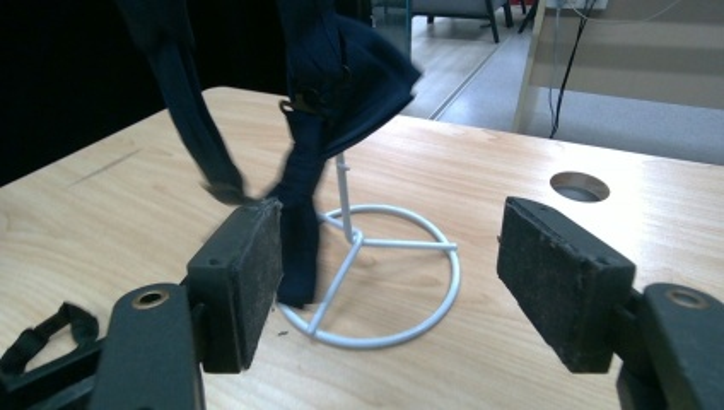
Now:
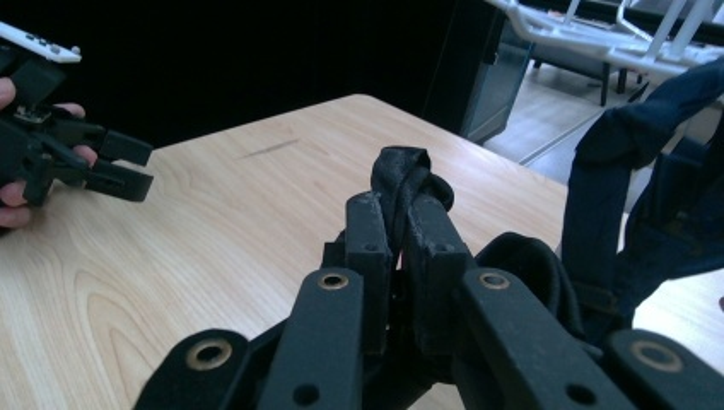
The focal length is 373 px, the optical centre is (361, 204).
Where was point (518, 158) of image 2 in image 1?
[428, 113]
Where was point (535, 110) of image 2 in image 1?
[437, 62]
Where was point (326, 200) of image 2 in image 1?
[165, 200]
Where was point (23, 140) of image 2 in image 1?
out of view
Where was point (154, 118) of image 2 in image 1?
hidden
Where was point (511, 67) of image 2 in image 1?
[394, 27]
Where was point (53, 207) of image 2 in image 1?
out of view
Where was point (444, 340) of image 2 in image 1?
on the gripper
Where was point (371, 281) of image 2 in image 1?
on the gripper
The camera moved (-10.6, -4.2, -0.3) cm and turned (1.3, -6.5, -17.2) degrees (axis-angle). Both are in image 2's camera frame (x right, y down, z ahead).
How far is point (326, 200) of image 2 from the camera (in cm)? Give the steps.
Same point in image 1: (165, 200)
Lens distortion: small
With the camera's turn undone = (165, 200) rotated by (-1.3, 6.5, 17.2) degrees = (224, 160)
Disparity in x = 224 - 326 = -102 px
Pixels from centre = 224 - 361 = -137 px
Depth = (focal length * move right - pixels from centre * move ahead) / disparity = (373 * (-10.6) - (-137) * (-0.3)) / (-102) = (-3953.8 - 41.1) / (-102) = -3994.9 / (-102) = 39.2 cm
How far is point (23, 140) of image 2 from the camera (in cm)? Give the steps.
Same point in image 1: out of view, so can't triangulate
Estimated depth: about 24.5 cm
